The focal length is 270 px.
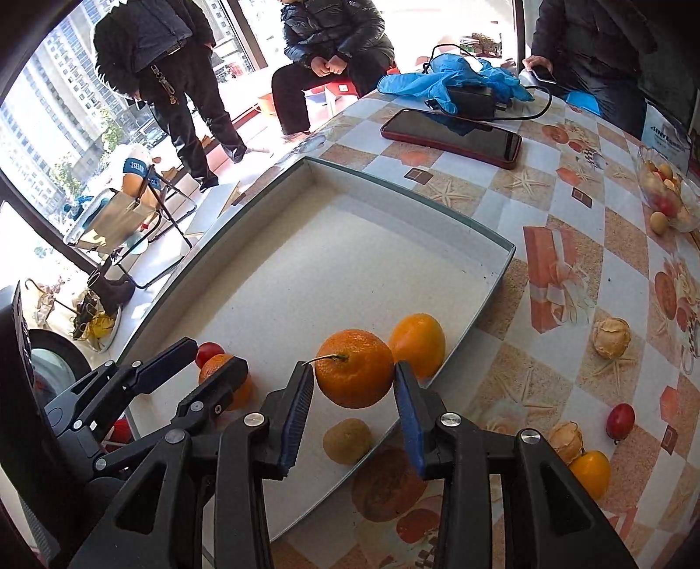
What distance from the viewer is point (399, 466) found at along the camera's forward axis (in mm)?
137

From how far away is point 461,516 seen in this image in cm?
4.1

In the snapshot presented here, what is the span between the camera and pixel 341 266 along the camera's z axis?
0.677ft

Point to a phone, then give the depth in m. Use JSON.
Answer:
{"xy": [451, 138], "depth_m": 0.246}

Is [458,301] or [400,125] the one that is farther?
[400,125]

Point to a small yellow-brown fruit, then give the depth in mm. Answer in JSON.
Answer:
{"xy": [347, 440], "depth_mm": 129}

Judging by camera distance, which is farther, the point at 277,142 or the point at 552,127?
the point at 277,142

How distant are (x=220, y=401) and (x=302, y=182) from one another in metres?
0.214

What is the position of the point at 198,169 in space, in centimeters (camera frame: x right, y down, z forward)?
(-80.8, -68.0, 113.3)

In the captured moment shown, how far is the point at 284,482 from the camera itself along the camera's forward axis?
0.469 feet

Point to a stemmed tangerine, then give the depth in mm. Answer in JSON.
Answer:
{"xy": [355, 369], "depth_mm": 103}

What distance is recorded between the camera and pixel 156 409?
0.185m

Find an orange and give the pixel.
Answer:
(589, 473)

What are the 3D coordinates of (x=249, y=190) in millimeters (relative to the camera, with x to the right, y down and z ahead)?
(-120, -126, 279)

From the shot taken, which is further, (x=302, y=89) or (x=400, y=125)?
(x=302, y=89)

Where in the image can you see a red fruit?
(620, 420)

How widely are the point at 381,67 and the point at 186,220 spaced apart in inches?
50.12

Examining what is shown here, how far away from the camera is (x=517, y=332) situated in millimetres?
153

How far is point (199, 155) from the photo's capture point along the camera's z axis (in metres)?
1.087

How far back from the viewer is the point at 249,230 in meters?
0.237

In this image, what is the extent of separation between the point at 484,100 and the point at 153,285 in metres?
1.504

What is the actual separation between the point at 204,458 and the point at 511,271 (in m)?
0.207
